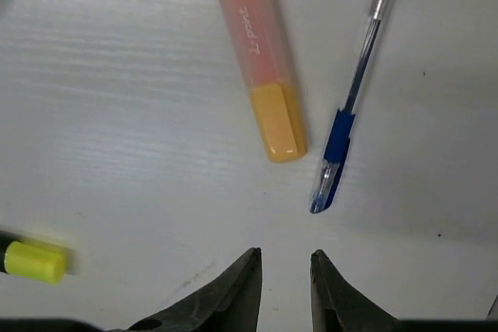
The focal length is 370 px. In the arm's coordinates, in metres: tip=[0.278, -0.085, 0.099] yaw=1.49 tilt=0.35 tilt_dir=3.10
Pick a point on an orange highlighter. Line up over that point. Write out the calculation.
Orange highlighter: at (248, 8)
Spot straight below the gripper: (293, 167)
Error right in the image ≈ -0.020 m
Error up in the image ≈ 0.086 m
Image right, in the arm's axes = (cos(yaw), sin(yaw)) = (cos(1.49), sin(1.49)) = (0.081, 0.997)
Image up, in the arm's axes = (-sin(yaw), cos(yaw)) = (-0.997, 0.081)
Move = error right · image right + error up · image up = -0.020 · (0.081, 0.997) + 0.086 · (-0.997, 0.081) = (-0.087, -0.013) m
New position = tip + move = (0.278, -0.085) + (-0.087, -0.013) = (0.191, -0.098) m
Distance to move = √((-0.087)² + (-0.013)²) = 0.088 m
Lined up before the move (within 0.02 m)? 0.088 ≥ 0.02, so no
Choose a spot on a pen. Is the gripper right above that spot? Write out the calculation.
Pen: at (339, 144)
Spot straight below the gripper: (293, 167)
Error right in the image ≈ 0.027 m
Error up in the image ≈ 0.018 m
Image right, in the arm's axes = (cos(yaw), sin(yaw)) = (cos(1.49), sin(1.49)) = (0.081, 0.997)
Image up, in the arm's axes = (-sin(yaw), cos(yaw)) = (-0.997, 0.081)
Move = error right · image right + error up · image up = 0.027 · (0.081, 0.997) + 0.018 · (-0.997, 0.081) = (-0.016, 0.028) m
New position = tip + move = (0.278, -0.085) + (-0.016, 0.028) = (0.262, -0.057) m
Distance to move = √((-0.016)² + 0.028²) = 0.032 m
Lined up (within 0.02 m)? 0.032 ≥ 0.02, so no
